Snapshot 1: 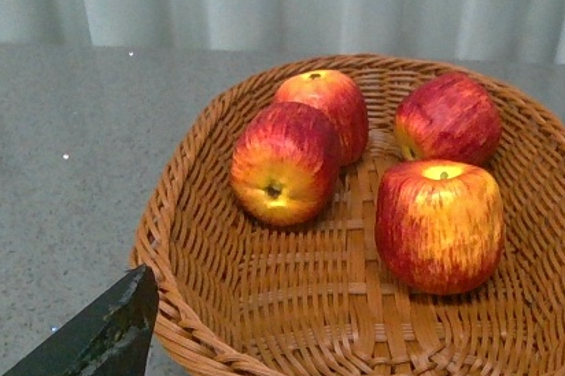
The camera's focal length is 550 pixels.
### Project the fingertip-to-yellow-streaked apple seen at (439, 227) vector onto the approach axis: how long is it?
13.2 centimeters.

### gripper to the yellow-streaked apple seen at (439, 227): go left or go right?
Right.

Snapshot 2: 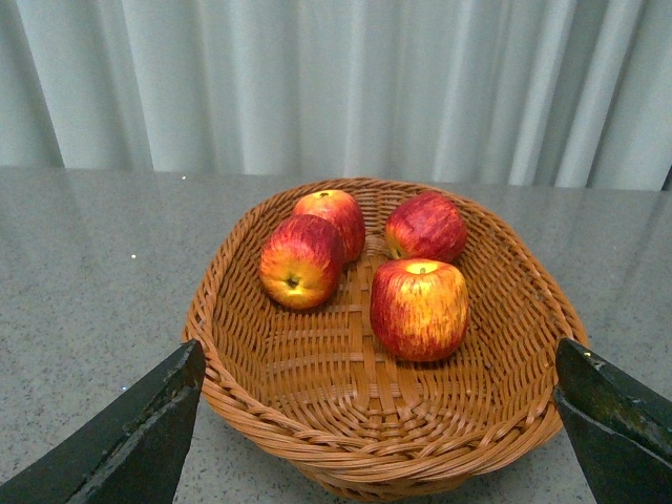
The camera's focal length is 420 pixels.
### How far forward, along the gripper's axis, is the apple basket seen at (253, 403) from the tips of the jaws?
5.3 centimeters.

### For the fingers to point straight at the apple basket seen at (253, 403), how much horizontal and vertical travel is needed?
Left by 4.6 centimeters / down by 8.1 centimeters.

